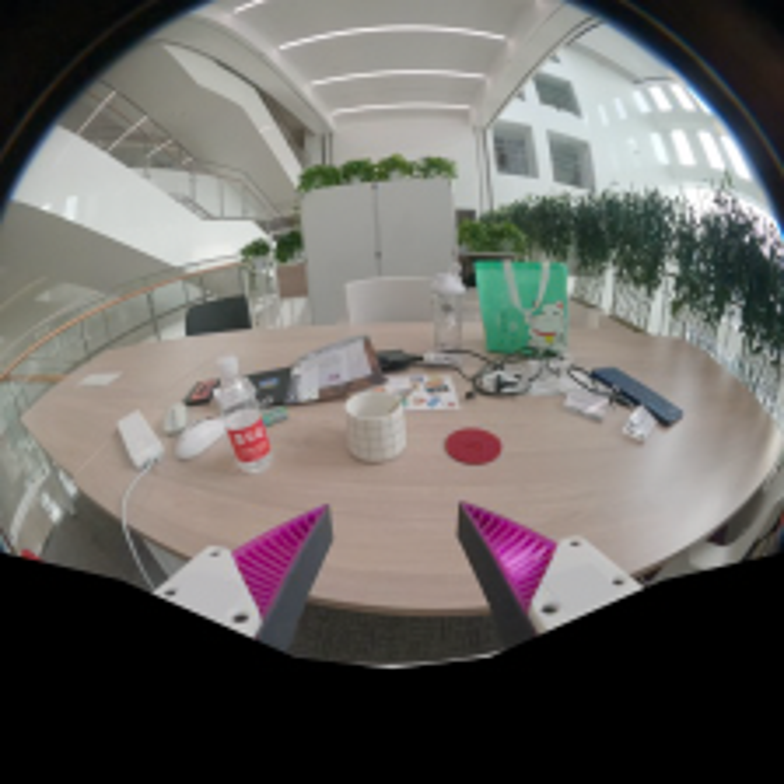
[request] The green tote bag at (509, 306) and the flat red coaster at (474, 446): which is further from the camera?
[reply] the green tote bag
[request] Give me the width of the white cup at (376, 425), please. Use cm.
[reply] 7.9 centimeters
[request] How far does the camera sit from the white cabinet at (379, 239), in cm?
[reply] 273.2 centimeters
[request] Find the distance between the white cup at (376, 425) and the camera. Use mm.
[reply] 411 millimeters
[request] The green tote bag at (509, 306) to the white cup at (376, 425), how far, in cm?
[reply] 53.5 centimeters
